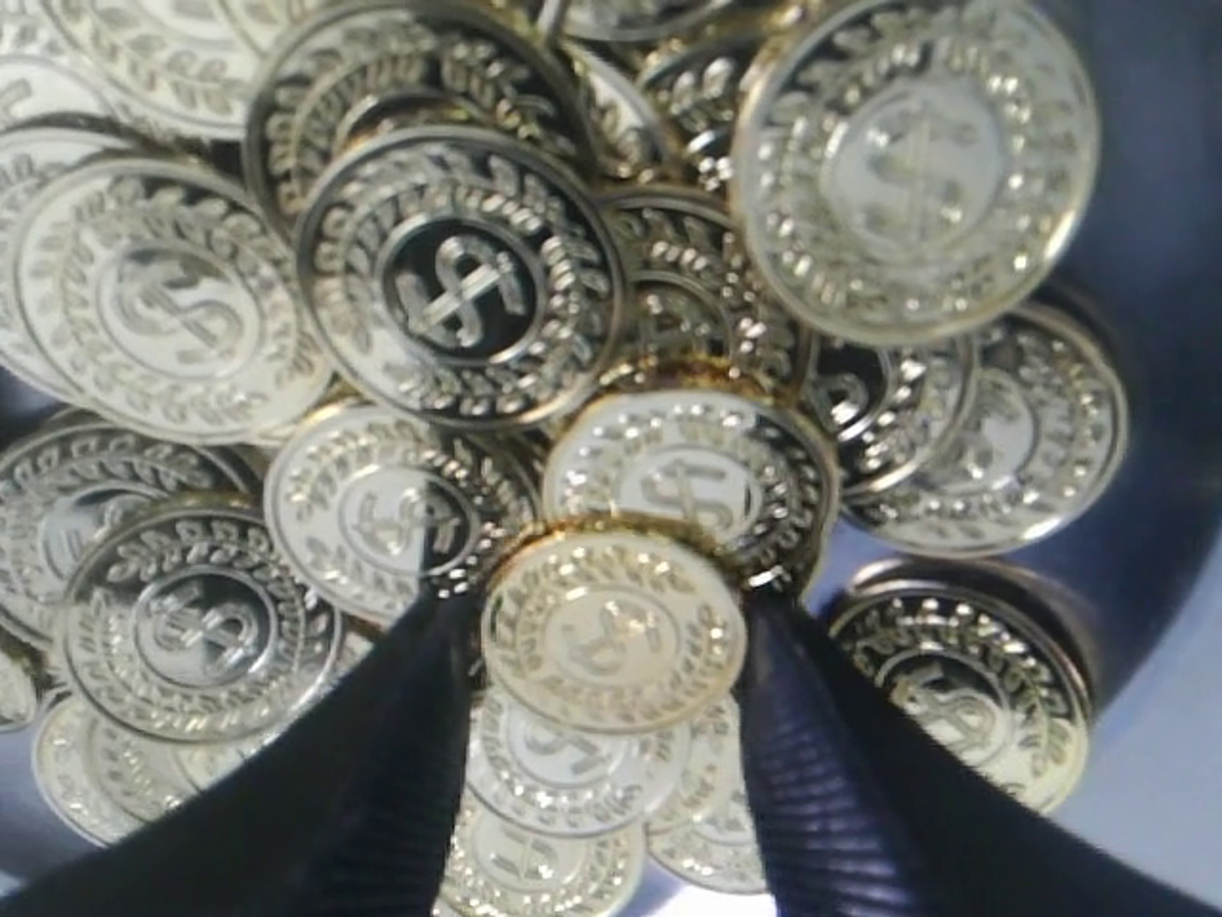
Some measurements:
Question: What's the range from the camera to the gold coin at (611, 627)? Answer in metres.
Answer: 0.115 metres

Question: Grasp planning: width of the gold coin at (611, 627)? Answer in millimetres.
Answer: 32 millimetres

